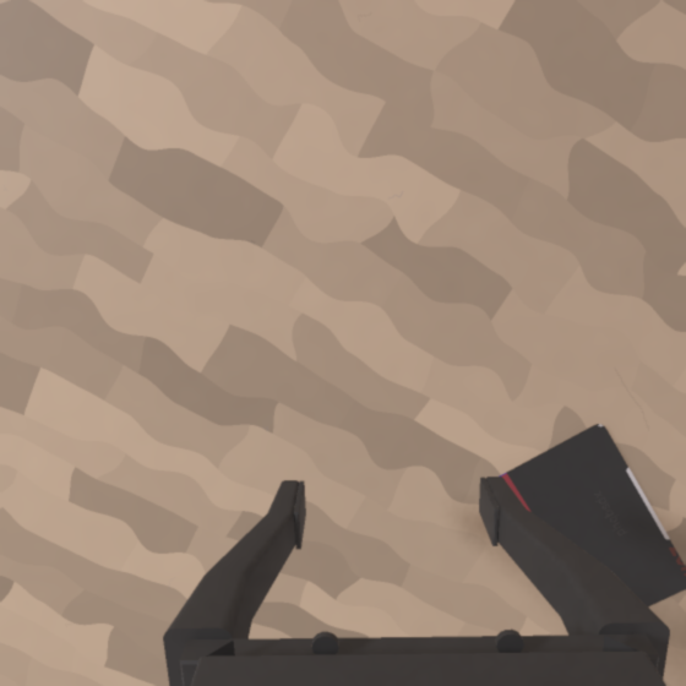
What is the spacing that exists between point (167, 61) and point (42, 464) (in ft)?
0.54

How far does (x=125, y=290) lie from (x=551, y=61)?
16.9cm

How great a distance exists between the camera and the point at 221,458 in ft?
0.74

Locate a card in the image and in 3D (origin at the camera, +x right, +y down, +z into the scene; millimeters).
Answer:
[602, 511], at (104, 68, 224)

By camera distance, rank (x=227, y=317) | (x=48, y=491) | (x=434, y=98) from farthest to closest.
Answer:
(x=48, y=491) → (x=227, y=317) → (x=434, y=98)

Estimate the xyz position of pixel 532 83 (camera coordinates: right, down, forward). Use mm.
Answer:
(63, -86, 186)

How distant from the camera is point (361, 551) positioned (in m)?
0.23

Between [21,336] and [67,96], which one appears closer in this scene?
[67,96]

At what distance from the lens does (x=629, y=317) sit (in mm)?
205

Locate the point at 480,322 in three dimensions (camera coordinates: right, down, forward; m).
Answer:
(0.051, -0.008, 0.207)

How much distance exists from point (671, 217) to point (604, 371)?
59 mm

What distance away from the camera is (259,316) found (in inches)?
8.25

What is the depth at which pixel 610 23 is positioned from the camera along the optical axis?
0.591ft

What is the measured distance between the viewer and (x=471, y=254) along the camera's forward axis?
20.1 centimetres

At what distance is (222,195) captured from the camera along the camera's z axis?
0.20m

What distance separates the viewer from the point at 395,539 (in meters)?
0.23

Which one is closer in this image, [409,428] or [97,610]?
[409,428]

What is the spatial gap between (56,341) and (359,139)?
0.14 meters
